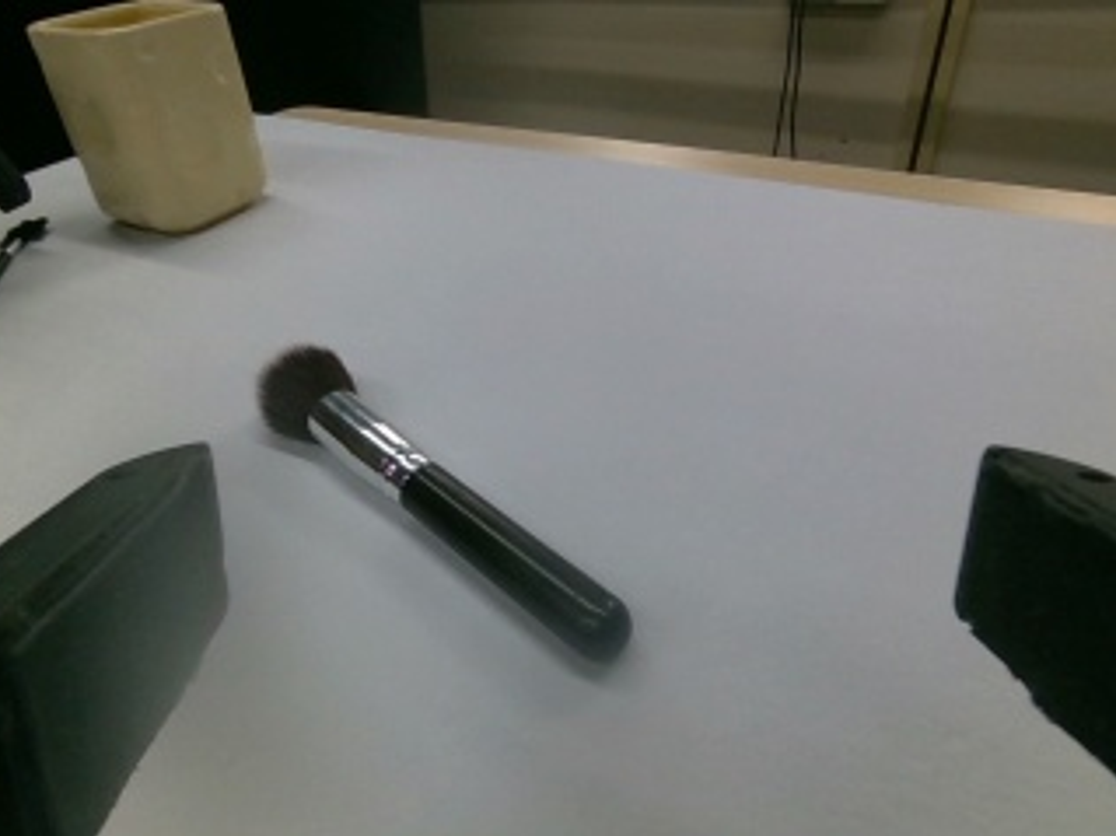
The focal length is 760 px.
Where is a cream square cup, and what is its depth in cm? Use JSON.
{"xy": [138, 61], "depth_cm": 37.8}
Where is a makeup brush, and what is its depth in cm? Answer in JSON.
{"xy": [313, 407], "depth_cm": 25.5}
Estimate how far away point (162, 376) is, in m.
0.310
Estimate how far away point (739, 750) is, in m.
0.166
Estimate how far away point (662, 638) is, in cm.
19.1
